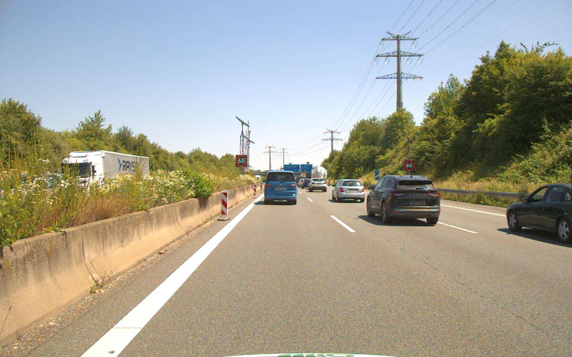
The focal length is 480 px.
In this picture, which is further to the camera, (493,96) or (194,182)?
(493,96)

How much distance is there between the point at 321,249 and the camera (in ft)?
33.9

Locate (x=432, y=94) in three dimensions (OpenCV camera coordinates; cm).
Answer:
(2149, -1178, 7295)

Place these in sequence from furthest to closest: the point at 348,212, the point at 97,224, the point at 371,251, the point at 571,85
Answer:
the point at 571,85 → the point at 348,212 → the point at 371,251 → the point at 97,224

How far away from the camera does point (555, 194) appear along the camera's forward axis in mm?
12405

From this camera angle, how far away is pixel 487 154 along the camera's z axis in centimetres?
4284

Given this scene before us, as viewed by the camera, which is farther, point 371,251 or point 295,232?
point 295,232

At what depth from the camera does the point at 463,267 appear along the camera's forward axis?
8398mm

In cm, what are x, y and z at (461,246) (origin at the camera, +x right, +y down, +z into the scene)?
(389, 154, 1099)

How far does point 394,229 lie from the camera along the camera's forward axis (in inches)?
561

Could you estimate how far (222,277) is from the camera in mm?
7391

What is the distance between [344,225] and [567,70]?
1204 inches

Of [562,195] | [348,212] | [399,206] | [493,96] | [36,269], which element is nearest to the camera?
[36,269]

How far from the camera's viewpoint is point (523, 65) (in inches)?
1582

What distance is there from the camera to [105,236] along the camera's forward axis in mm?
7180

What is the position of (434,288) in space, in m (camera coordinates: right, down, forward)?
(2.03, 1.51, 6.77)

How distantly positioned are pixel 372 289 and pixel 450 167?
45714mm

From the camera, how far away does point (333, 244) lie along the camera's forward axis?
10.9 m

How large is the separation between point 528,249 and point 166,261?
7.67 m

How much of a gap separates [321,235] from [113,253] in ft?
21.6

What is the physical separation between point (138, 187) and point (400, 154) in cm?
6623

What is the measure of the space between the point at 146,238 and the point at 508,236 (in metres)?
9.28

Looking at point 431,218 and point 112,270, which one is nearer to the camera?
point 112,270
